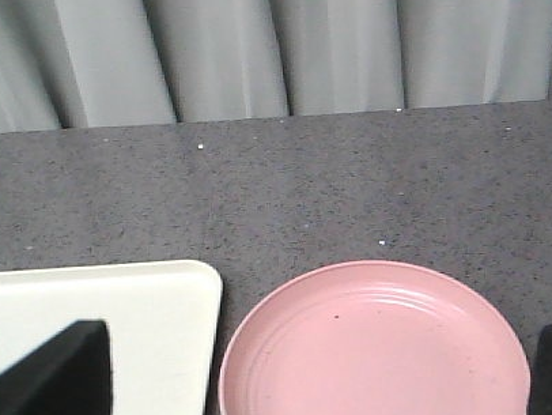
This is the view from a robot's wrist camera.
> What's the distance from my viewpoint to the spot at x=401, y=349?
Around 47.5 centimetres
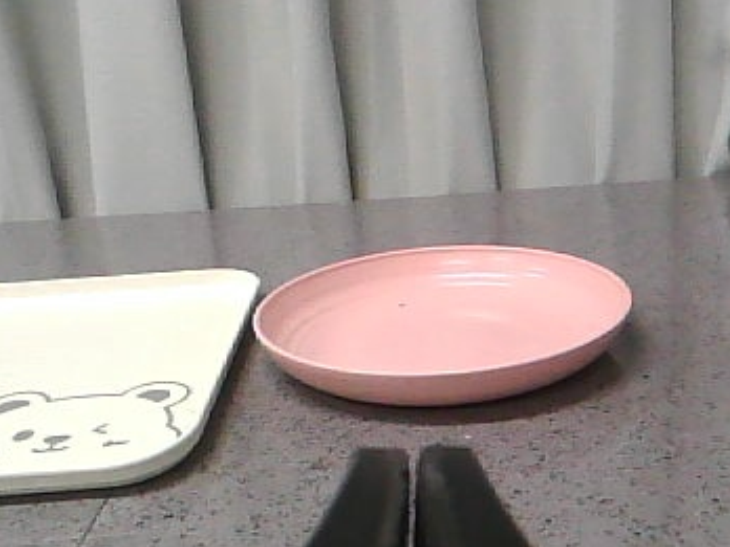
> What's the distance from my viewpoint to the spot at x=521, y=386?
Around 47.5 centimetres
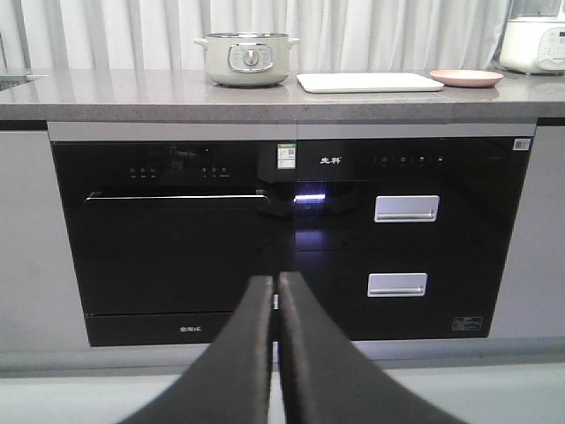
> What's the distance from my viewpoint to the spot at x=287, y=410?
Around 9.9 centimetres
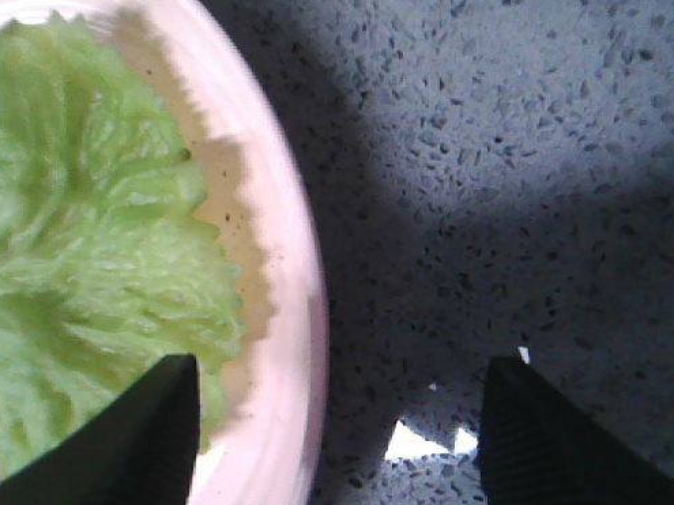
> What's the distance from my viewpoint to the spot at x=443, y=142?
Around 15.2 centimetres
